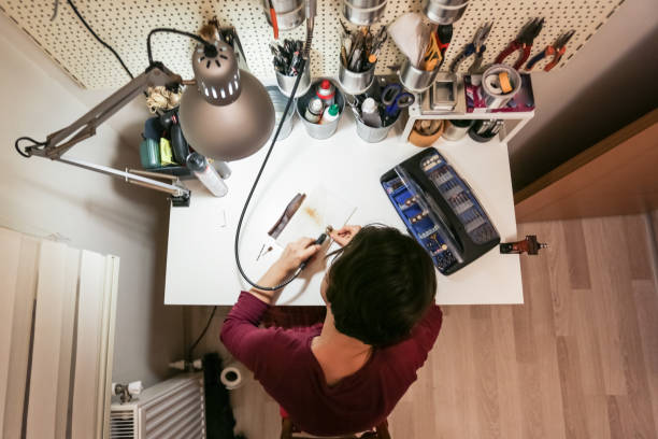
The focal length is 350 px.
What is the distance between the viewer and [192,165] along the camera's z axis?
95 cm

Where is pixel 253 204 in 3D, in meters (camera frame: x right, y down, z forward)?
(-0.25, -0.05, 1.12)

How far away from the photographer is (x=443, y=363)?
1.70 m

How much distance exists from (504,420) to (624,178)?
1208 mm

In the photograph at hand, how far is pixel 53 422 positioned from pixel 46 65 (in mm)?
886

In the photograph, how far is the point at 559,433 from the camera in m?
1.64

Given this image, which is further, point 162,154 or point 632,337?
point 632,337

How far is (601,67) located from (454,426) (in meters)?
1.60

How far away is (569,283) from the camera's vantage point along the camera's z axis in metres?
1.75

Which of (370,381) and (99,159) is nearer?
(370,381)

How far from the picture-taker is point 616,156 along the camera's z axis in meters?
1.06

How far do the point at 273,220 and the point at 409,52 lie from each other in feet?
2.01

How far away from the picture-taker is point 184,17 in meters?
0.81

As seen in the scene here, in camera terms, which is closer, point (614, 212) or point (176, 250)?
point (176, 250)

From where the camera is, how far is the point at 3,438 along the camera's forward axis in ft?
2.28

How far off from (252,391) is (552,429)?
1.45 meters

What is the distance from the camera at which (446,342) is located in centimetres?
171

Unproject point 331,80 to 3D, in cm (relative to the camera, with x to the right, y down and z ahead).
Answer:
(1, -44, 109)

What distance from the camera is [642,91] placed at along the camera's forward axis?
1.12 meters

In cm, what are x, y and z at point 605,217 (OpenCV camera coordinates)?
(144, -1, 180)

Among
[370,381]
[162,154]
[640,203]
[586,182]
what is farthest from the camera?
[640,203]

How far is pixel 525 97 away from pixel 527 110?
41mm

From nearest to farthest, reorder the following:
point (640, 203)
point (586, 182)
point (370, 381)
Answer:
point (370, 381) → point (586, 182) → point (640, 203)
